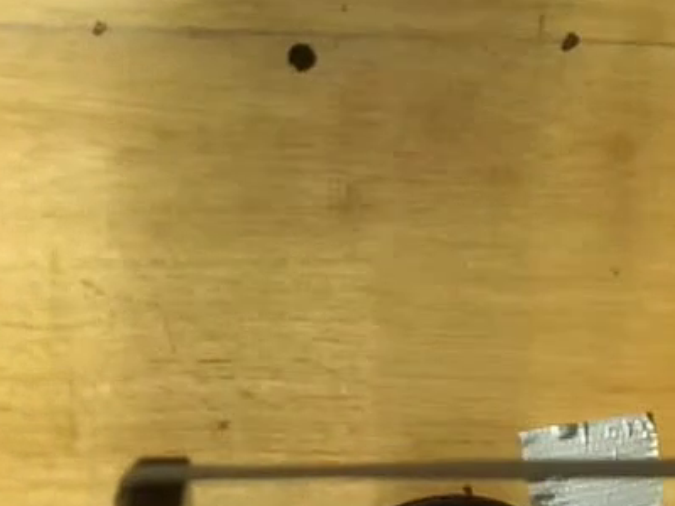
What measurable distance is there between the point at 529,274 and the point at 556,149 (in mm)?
44

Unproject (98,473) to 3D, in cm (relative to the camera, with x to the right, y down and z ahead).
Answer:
(-8.8, 8.1, 44.6)

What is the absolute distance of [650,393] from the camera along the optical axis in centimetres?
44.8

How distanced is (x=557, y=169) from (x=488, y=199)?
0.026 meters

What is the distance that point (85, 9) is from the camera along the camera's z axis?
420mm

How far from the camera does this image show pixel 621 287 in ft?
1.444

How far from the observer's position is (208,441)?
445mm

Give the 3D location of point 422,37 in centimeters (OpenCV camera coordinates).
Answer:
(2.8, -7.2, 42.4)

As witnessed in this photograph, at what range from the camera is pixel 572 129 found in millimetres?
431

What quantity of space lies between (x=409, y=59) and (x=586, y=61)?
60 millimetres

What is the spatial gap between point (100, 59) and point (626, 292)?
200 millimetres

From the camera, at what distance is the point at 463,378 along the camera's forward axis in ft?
1.462

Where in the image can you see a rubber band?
[370, 473]

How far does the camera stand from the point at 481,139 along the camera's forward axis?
43.1cm

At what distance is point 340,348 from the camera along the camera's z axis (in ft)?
1.451
